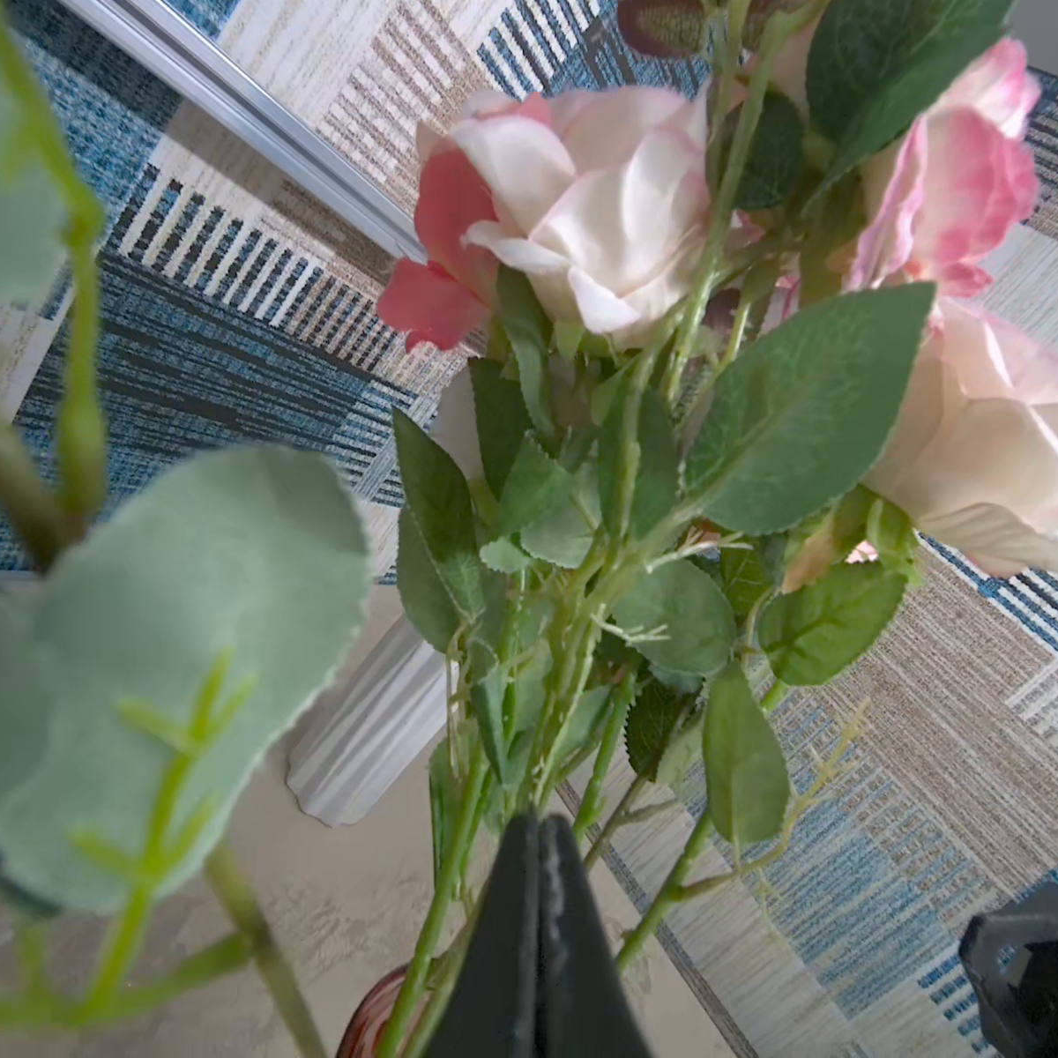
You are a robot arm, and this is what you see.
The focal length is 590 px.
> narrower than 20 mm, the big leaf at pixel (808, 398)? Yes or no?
No
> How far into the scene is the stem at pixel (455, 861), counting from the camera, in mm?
Around 173 mm
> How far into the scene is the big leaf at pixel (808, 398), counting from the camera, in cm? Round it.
Around 11 cm
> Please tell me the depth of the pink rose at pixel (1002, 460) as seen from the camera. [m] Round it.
Around 0.14 m
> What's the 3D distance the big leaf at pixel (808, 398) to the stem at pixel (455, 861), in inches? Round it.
Around 6 in
